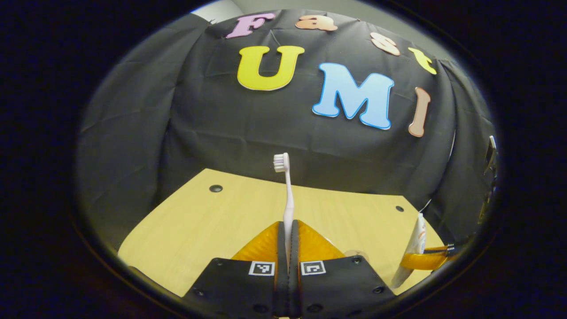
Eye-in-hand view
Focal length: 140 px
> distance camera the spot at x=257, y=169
0.708 metres
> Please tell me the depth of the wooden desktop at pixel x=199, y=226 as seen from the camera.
0.330 metres
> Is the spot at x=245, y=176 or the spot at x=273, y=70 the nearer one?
the spot at x=273, y=70
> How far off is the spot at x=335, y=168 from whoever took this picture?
0.656 metres
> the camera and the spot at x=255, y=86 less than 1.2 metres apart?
yes
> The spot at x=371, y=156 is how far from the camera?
0.609 metres
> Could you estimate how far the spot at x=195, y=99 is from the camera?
0.622 metres
